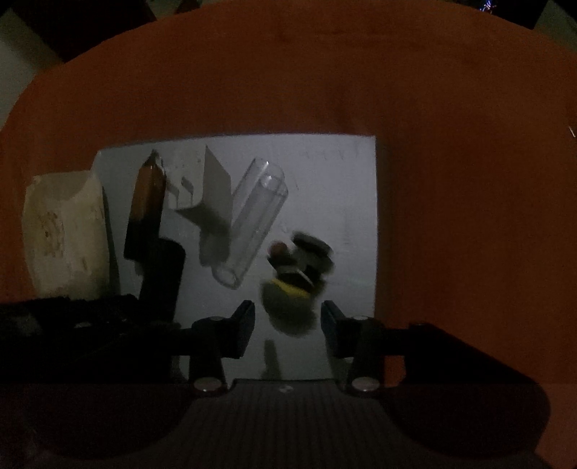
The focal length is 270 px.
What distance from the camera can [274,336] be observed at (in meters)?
0.249

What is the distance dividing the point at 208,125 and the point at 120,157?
134 mm

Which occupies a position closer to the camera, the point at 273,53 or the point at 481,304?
the point at 481,304

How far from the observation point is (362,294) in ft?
0.803

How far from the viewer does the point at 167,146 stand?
0.973 ft

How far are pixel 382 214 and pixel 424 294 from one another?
0.099 m

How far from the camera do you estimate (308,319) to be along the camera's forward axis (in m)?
0.246

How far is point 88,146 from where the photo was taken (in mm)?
396

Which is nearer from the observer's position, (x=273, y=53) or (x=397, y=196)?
(x=397, y=196)

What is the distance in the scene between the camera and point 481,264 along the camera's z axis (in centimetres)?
25.4

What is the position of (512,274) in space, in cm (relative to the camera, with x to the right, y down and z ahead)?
(26.6, 3.1, 24.4)

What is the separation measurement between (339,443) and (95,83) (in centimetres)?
78.6

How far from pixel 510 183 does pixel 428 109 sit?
0.489ft

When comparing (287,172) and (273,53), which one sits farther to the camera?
(273,53)

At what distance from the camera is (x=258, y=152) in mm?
286

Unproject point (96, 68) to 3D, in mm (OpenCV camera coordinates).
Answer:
(-533, -494, 464)

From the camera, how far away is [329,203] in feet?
0.865

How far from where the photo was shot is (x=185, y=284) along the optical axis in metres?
0.268

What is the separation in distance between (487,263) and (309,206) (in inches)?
8.52

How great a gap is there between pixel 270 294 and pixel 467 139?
0.314 m

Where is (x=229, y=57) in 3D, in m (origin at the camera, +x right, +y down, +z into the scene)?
(-0.106, -0.327, 0.371)
